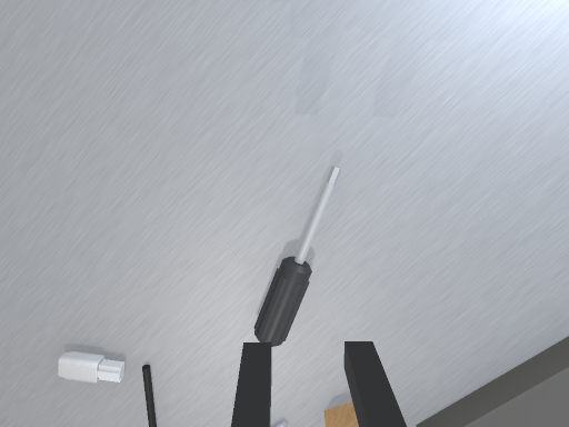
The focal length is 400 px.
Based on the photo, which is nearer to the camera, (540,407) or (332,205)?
(332,205)

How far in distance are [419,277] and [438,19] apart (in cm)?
15.6

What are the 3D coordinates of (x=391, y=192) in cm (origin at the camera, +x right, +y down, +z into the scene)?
(6.7, -1.3, 25.1)

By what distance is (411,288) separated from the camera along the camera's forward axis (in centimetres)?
26.6

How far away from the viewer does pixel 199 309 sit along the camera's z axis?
0.273 meters

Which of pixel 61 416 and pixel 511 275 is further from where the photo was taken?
pixel 61 416

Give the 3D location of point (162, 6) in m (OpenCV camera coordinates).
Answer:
(-0.069, -0.118, 0.228)

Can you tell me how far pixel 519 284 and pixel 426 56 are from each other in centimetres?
15.8

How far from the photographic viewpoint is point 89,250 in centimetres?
26.4

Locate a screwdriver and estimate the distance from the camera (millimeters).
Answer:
(291, 279), 244 millimeters

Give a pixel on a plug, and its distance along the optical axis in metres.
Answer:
(89, 367), 0.271 metres

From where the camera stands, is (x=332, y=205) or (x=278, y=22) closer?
(x=278, y=22)

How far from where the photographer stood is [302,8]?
22.7 cm

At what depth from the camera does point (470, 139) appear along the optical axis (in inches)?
9.52

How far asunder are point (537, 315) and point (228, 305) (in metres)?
0.207

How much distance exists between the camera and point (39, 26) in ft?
0.762

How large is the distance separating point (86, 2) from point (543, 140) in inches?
11.00

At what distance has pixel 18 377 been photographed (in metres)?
0.289

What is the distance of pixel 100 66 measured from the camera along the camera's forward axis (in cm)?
23.7
